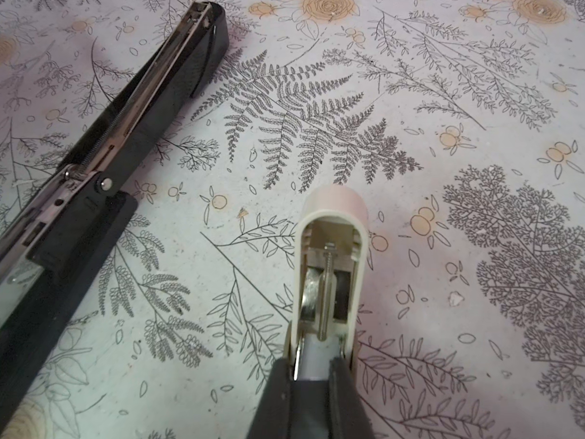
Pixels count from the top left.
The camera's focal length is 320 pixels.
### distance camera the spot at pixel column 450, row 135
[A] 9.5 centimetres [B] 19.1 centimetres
B

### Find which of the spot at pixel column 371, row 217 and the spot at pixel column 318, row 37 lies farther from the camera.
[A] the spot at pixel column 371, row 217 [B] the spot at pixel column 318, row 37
B

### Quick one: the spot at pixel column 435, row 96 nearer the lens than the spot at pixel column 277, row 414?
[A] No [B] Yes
A

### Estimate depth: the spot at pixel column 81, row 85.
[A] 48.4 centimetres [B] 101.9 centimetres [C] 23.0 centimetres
C

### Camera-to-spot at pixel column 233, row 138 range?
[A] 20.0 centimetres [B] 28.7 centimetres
A

